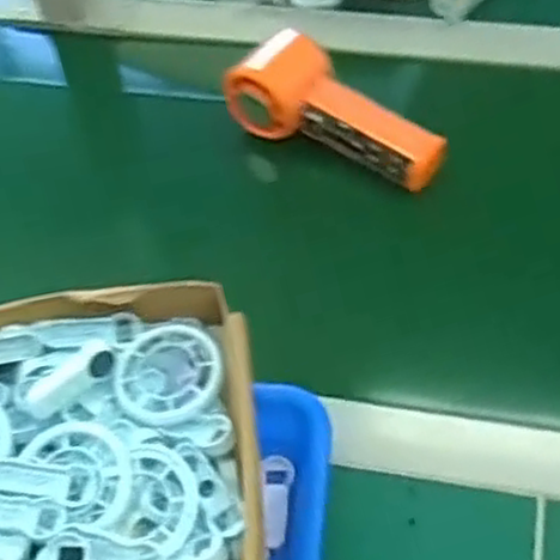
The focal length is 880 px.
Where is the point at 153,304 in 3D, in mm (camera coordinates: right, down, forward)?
(-66, 13, 461)

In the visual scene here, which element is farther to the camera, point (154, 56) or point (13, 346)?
point (154, 56)

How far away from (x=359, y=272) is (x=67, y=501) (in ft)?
1.821

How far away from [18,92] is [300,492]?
51.9cm

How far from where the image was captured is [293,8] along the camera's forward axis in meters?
0.714

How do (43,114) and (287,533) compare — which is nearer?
(287,533)

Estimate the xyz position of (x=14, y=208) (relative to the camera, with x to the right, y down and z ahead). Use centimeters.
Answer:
(-25.8, -6.9, 86.9)

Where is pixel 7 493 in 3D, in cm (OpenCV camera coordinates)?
(-12.5, 9.9, 40.6)

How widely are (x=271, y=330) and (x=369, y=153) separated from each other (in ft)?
1.295

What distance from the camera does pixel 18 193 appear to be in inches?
34.06

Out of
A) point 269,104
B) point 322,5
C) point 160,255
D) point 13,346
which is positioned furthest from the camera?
point 160,255

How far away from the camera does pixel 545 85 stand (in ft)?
2.533

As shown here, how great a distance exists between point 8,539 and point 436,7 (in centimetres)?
50.3

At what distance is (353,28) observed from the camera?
716 mm

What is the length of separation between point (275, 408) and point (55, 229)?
47.4 cm

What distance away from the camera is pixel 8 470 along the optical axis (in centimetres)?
41.3

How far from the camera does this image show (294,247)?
3.035 ft

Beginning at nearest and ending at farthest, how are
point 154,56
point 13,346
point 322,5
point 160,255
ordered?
1. point 13,346
2. point 322,5
3. point 154,56
4. point 160,255

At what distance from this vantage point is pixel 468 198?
853mm

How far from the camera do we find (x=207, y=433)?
0.430m

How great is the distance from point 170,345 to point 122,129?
0.455 m

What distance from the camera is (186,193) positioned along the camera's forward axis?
2.977ft

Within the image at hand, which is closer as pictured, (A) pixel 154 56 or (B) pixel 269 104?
(B) pixel 269 104
